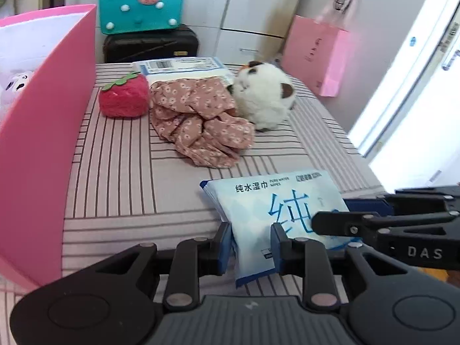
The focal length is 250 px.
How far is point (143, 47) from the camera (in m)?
0.69
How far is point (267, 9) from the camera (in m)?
0.94
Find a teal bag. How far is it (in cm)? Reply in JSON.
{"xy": [141, 4], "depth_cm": 59.7}
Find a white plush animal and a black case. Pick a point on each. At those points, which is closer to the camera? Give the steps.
White plush animal: pixel (265, 95), depth ≈ 24.3 cm
Black case: pixel (151, 45), depth ≈ 69.4 cm
Comparison: 24.3 < 69.4
Answer: white plush animal
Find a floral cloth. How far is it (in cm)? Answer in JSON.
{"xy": [199, 123], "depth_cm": 22.0}
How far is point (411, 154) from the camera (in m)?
0.92
